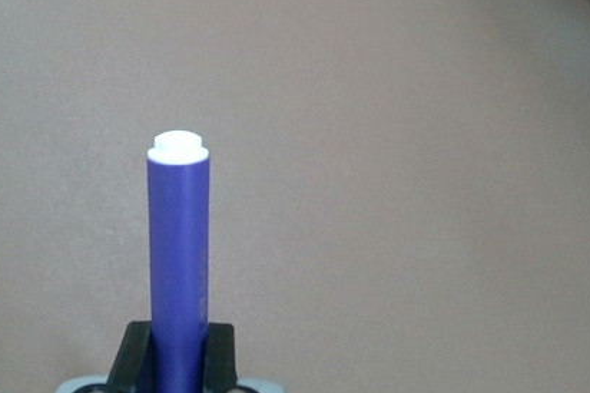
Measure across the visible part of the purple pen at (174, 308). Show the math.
True span ~ 1.4 cm
Opposite edges: (152, 308), (206, 308)
Apparent span = 206 - 152 = 54 px
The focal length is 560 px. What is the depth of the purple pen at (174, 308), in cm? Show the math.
Depth = focal length * true span / apparent span = 560 * 1.4 / 54 = 14.5 cm
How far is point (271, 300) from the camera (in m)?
0.313
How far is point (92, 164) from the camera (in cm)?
32.7
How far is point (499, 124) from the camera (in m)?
0.389
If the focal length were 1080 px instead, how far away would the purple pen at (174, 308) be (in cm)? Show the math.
Depth = focal length * true span / apparent span = 1080 * 1.4 / 54 = 28.0 cm
